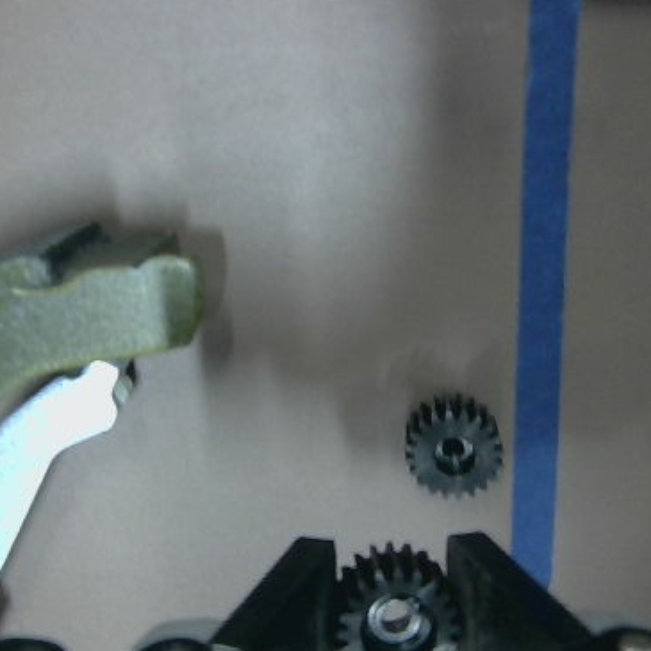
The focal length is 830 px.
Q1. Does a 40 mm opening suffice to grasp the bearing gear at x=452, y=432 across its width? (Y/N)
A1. Y

